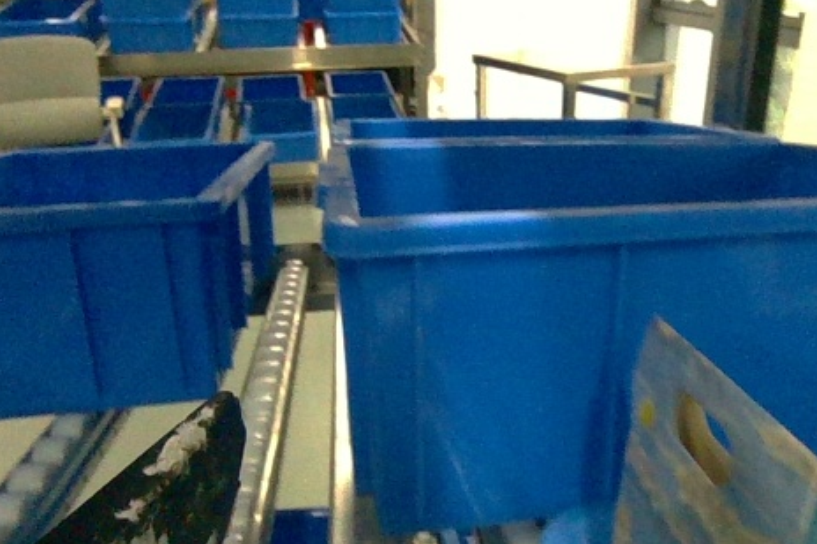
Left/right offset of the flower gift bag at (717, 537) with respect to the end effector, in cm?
right by 7.0
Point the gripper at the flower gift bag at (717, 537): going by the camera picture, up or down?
down
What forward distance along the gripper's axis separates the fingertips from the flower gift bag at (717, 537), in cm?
7.3
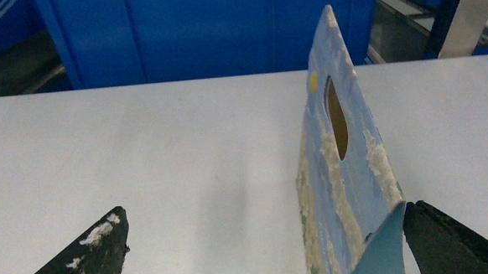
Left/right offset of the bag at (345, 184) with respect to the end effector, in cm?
right by 3.8
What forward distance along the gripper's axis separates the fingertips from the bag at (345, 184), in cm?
3.9
